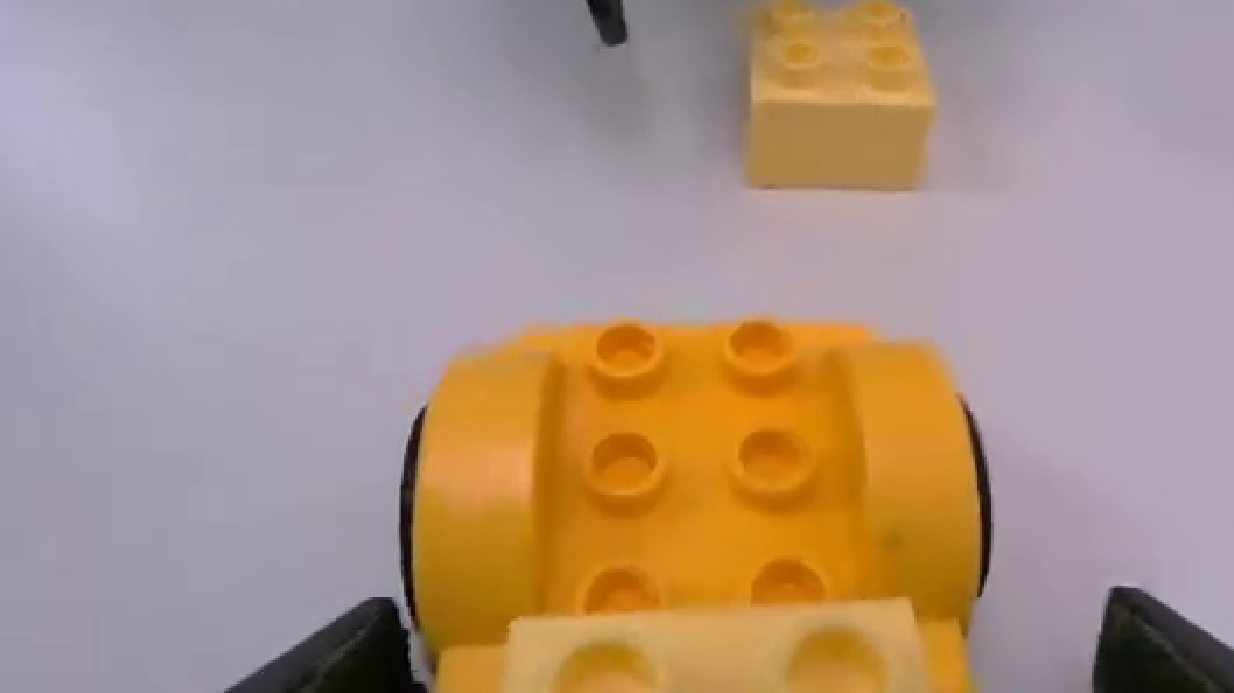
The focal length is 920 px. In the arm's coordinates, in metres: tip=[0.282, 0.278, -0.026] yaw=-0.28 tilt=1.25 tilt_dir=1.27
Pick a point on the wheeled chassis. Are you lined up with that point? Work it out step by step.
Wheeled chassis: at (698, 442)
Where the gripper would land if lowered straight down: (755, 645)
Gap right in the picture ≈ -0.006 m
Gap up in the picture ≈ 0.019 m
Picture right, in the arm's axes = (cos(yaw), sin(yaw)) = (cos(-0.28), sin(-0.28)) = (0.961, -0.276)
Picture up, in the arm's axes = (-sin(yaw), cos(yaw)) = (0.276, 0.961)
Move = gap right × picture right + gap up × picture up = -0.006 × (0.961, -0.276) + 0.019 × (0.276, 0.961) = (-0.001, 0.020) m
Goal = tip + move = (0.282, 0.278) + (-0.001, 0.020) = (0.281, 0.298) m
Distance to move = √((-0.001)² + 0.020²) = 0.02002 m
Lined up (within 0.02 m)? 0.02002 ≥ 0.02, so no
